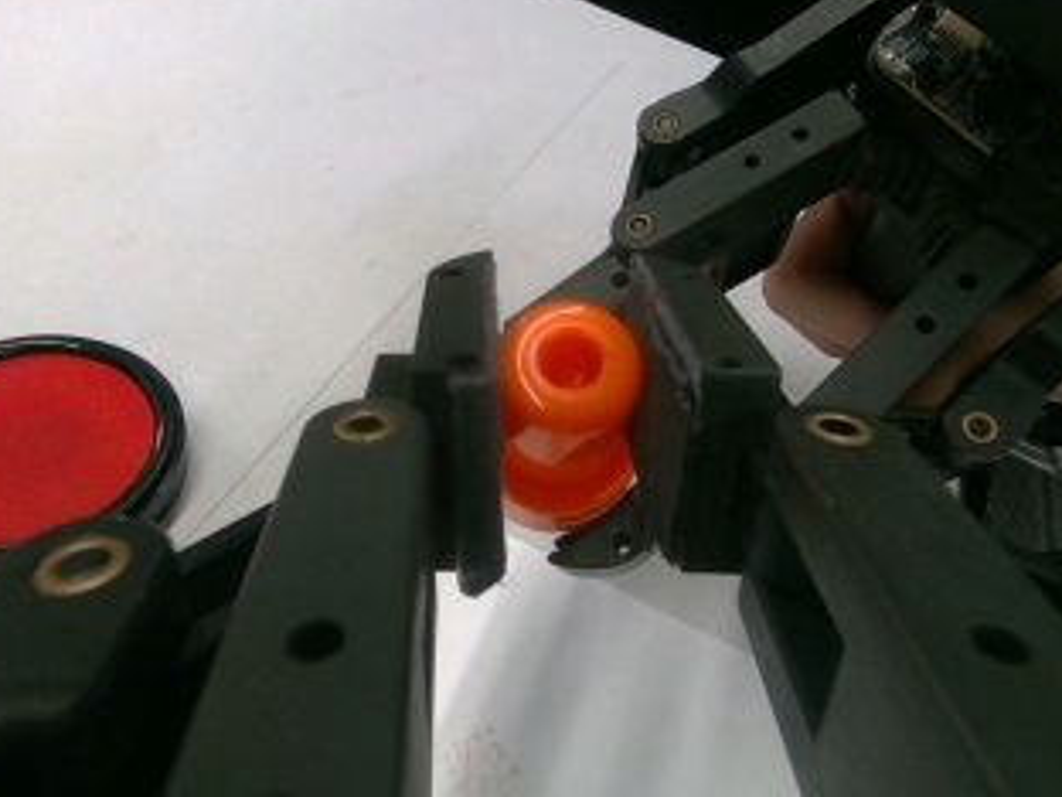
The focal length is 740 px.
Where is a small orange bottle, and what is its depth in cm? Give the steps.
Location: (566, 349)
Edges: (571, 304), (571, 526)
Size in pixels = 526 - 304 = 222 px
Physical size: about 3.1 cm
Distance = focal length * physical size / size in pixels = 740 * 3.1 / 222 = 10.3 cm
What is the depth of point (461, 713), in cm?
17.1
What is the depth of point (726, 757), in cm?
17.8
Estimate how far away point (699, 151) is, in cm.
13.9
